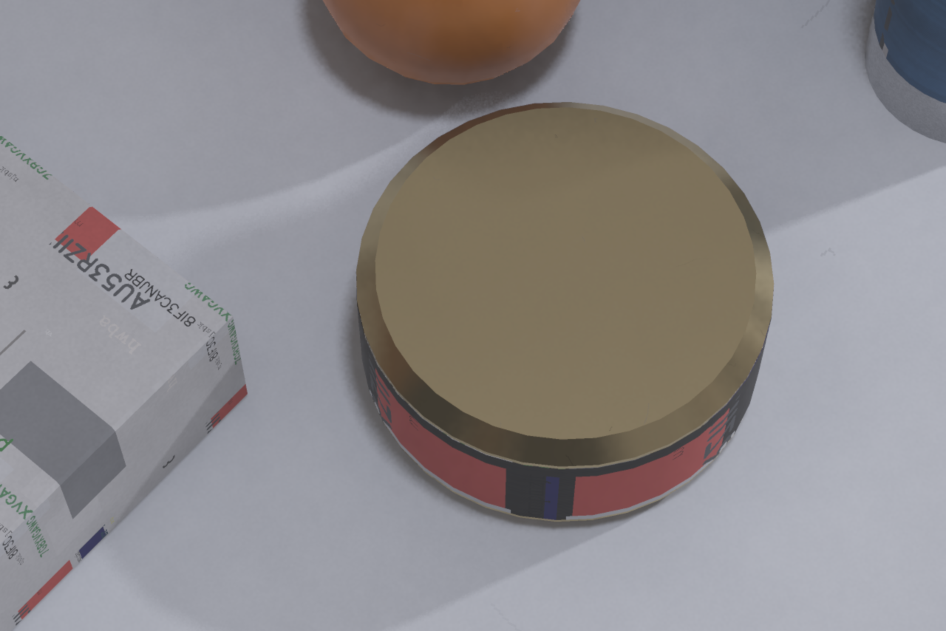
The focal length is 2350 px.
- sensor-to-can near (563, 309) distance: 47.1 centimetres
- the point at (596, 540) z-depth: 48.5 centimetres
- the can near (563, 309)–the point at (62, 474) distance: 10.4 centimetres
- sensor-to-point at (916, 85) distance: 51.9 centimetres
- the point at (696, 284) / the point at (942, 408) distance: 6.6 centimetres
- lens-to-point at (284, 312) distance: 51.0 centimetres
